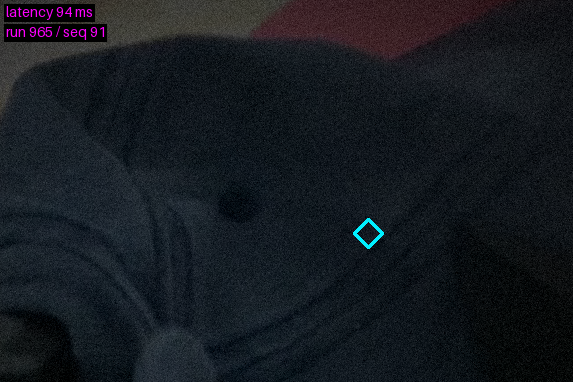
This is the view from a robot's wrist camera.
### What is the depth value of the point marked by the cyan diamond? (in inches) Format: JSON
{"estimate_in": 4}

